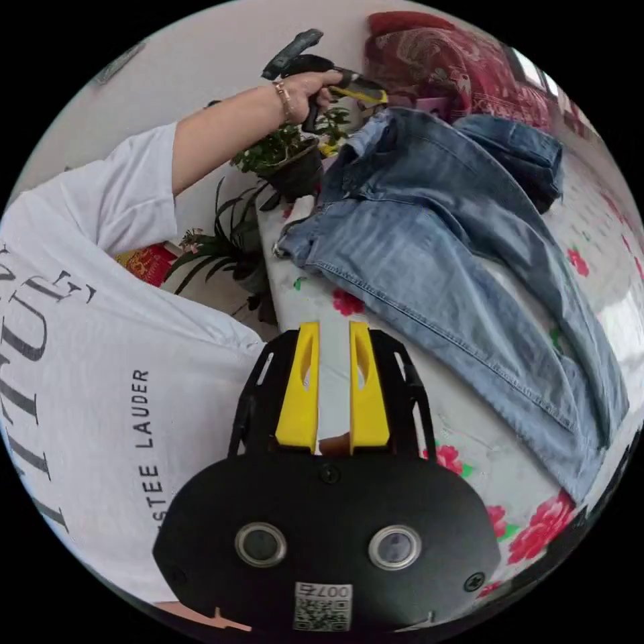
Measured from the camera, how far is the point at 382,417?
0.213 feet

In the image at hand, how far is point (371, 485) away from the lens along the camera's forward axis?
0.042 m

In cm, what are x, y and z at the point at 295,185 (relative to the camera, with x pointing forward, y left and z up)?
(57.3, 10.5, 53.7)

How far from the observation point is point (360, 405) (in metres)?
0.070

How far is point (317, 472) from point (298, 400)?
0.103 ft

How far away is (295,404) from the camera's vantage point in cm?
7.2

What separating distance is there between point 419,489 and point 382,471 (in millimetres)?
13

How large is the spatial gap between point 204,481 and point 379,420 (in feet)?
0.208

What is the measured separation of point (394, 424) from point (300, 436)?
0.034m

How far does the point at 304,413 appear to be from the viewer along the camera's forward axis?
6.8cm

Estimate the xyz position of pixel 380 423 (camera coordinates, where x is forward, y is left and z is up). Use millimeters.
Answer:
(63, -20, -34)

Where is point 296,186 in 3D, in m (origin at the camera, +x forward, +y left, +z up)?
(0.579, 0.104, 0.534)

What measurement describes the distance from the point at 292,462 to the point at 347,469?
1.6cm

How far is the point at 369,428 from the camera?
6.2 cm

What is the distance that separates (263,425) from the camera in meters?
0.064

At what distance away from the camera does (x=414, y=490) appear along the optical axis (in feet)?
0.126

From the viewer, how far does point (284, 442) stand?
2.37 inches
